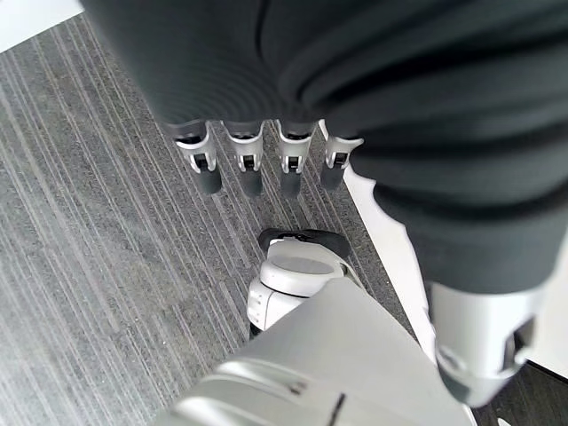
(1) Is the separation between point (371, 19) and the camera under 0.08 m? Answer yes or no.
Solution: Yes
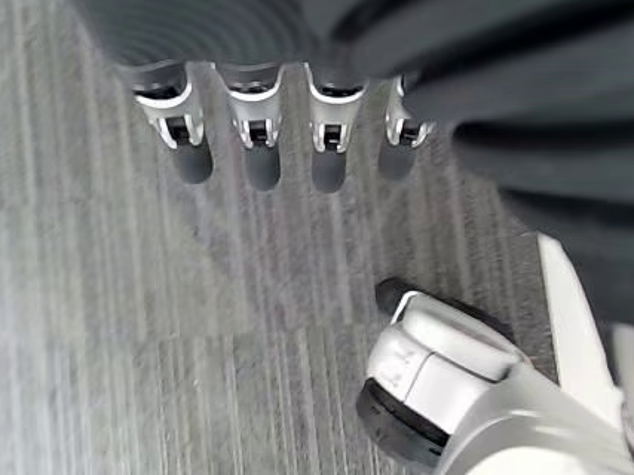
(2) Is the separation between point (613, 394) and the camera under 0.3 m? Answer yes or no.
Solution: No
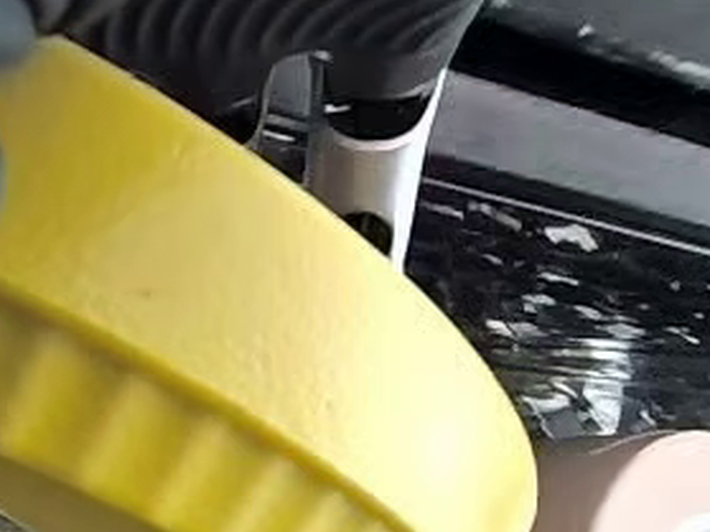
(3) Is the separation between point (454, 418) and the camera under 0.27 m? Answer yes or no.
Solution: Yes
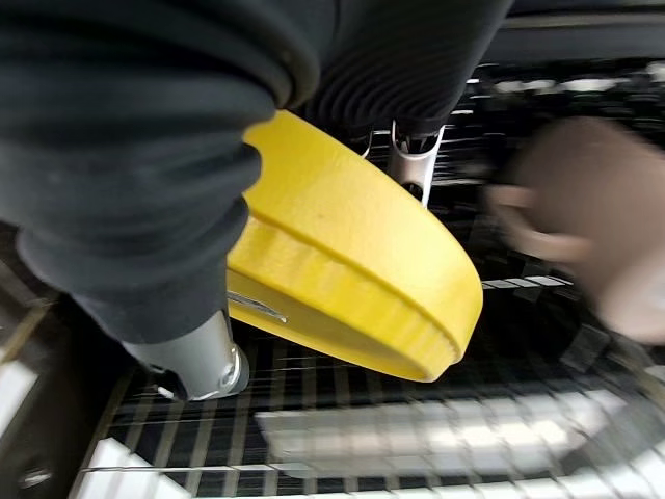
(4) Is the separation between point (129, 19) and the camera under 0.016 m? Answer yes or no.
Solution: No
